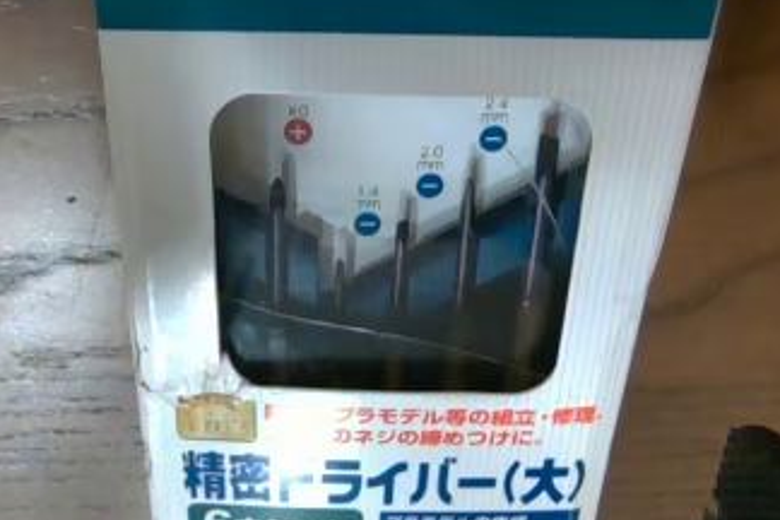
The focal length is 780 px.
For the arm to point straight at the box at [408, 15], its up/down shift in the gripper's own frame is 5.3 cm up.
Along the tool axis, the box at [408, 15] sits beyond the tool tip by 2.3 cm.
